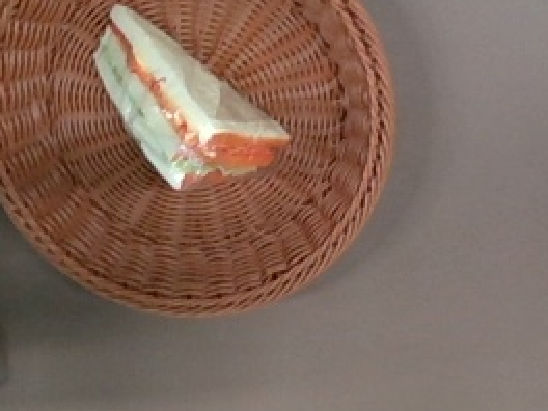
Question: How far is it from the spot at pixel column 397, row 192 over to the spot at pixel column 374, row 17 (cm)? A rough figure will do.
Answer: 13 cm

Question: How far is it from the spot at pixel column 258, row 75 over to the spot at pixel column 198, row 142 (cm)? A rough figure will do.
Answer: 11 cm

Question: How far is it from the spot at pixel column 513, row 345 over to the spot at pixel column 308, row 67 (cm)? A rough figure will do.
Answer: 28 cm

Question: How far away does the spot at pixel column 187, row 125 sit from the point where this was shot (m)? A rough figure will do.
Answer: 0.50 m

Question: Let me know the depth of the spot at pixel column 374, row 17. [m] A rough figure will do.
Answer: 0.59 m

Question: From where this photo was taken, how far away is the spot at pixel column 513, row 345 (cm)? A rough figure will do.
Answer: 65 cm

